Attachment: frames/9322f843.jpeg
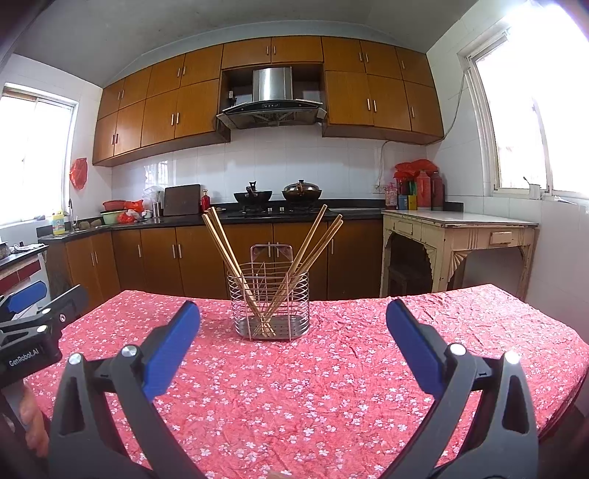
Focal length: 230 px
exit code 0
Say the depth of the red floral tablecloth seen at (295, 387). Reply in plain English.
The distance between the lens and the red floral tablecloth seen at (295, 387) is 0.9 ft.

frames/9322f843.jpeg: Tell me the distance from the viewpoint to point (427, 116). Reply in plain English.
From where the picture was taken, point (427, 116) is about 5.0 ft away.

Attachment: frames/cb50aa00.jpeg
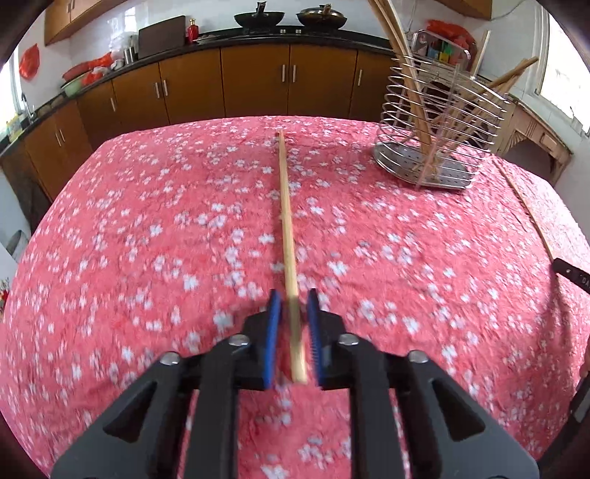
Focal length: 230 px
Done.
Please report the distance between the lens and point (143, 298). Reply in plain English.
The distance from the camera to point (143, 298) comes out to 0.4 ft.

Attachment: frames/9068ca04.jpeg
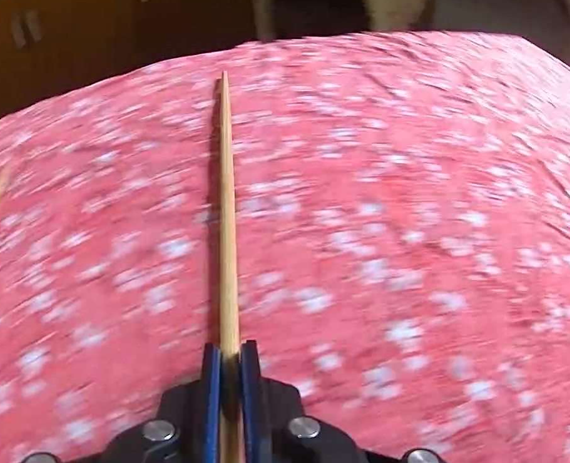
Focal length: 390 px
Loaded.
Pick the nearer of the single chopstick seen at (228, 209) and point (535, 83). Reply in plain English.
Of the single chopstick seen at (228, 209) and point (535, 83), nearest the camera position is the single chopstick seen at (228, 209).

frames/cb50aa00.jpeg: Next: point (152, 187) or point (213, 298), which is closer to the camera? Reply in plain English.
Of point (152, 187) and point (213, 298), the lower depth value goes to point (213, 298).

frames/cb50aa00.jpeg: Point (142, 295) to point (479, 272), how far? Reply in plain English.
The real-world distance between point (142, 295) and point (479, 272) is approximately 0.8 ft.

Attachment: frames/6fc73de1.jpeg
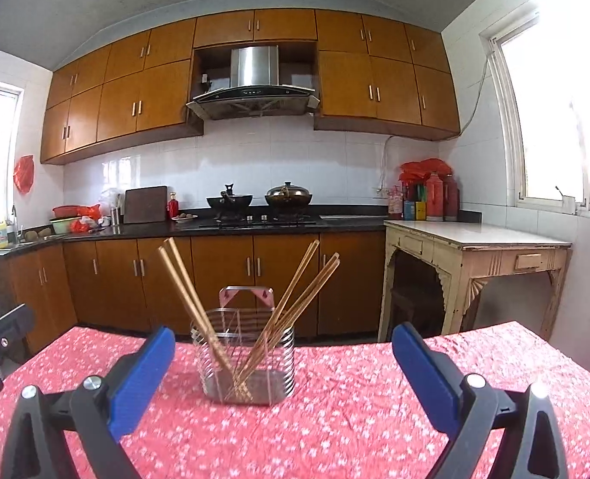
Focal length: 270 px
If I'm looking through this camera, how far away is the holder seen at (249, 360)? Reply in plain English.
The z-distance from the camera to the holder seen at (249, 360) is 1.1 ft.

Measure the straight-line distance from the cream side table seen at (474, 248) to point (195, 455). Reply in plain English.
Measured in 3D, the distance from the cream side table seen at (474, 248) to point (195, 455) is 2.9 ft.

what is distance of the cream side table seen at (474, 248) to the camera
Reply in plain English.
The camera is separated from the cream side table seen at (474, 248) by 2.3 ft.

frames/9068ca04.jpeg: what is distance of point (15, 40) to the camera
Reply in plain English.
The distance from the camera to point (15, 40) comes out to 2.9 ft.

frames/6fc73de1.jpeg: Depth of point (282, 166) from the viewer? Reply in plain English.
From the lens, point (282, 166) is about 6.4 ft away.

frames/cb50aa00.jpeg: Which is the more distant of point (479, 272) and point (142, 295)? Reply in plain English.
Comparing point (142, 295) and point (479, 272), the more distant object is point (479, 272).

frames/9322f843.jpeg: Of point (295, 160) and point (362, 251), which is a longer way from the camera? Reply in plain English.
Between point (295, 160) and point (362, 251), the object deeper in the scene is point (295, 160).

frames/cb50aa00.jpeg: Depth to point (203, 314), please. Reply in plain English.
From where the picture was taken, point (203, 314) is about 0.4 ft away.

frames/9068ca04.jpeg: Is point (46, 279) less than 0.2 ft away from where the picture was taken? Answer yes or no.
no

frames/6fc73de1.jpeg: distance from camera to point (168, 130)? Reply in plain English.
Point (168, 130) appears at a camera distance of 5.3 ft.

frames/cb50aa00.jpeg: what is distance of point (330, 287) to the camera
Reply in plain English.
In camera coordinates, point (330, 287) has a depth of 0.4 ft.

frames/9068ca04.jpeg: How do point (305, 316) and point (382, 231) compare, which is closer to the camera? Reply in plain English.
Of point (305, 316) and point (382, 231), the one in front from the camera's view is point (305, 316).

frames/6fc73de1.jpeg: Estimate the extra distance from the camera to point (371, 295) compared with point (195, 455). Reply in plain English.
The extra depth of point (371, 295) over point (195, 455) is 4.4 ft.

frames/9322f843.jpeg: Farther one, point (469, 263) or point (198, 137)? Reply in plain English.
Out of point (469, 263) and point (198, 137), the one further from the camera is point (198, 137).

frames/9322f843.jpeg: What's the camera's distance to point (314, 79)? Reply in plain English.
Point (314, 79) is at a depth of 5.8 ft.

